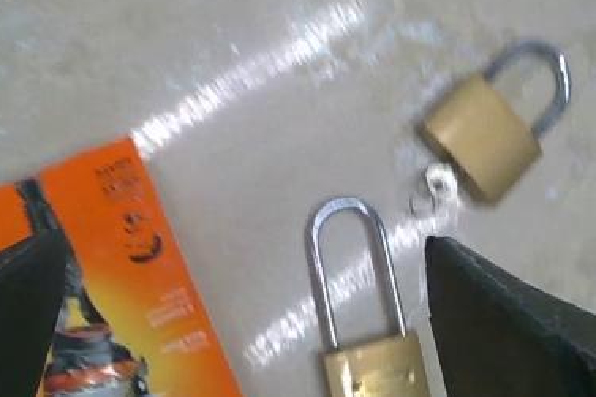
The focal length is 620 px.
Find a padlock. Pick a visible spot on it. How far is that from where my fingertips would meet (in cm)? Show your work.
Where the fingertips would meet: pixel (243, 247), depth ≈ 14.8 cm
Padlock: pixel (378, 378), depth ≈ 33.6 cm
Forward = object depth - fingertip depth = 33.6 - 14.8 = 18.8 cm
Right of the fingertips ≈ 6.4 cm
Down from the fingertips ≈ 10.3 cm
Distance = √(forward² + right² + down²) = √(18.8² + 6.4² + 10.3²) = 22.4 cm
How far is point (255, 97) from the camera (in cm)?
35.6
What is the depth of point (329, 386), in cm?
33.2
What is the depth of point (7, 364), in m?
0.115
